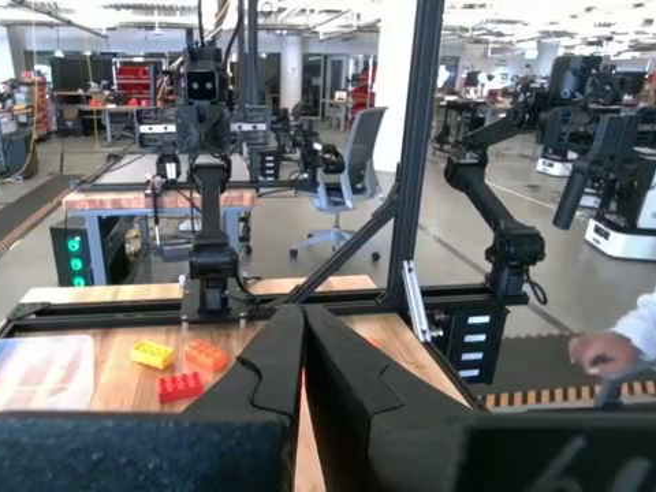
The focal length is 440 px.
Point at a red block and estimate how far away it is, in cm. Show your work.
Location: (181, 387)
Opposite edges: (157, 391), (201, 383)
Size in the image = √((201 − 157)² + (391 − 383)²) = 45 px
Physical size ≈ 6.2 cm
Depth = focal length × physical size ÷ size in the image = 440 × 6.2 ÷ 45 = 60.6 cm
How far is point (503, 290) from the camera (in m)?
0.922
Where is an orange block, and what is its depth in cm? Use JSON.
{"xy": [205, 356], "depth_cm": 70.0}
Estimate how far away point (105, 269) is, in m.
1.825
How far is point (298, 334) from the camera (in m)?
0.087
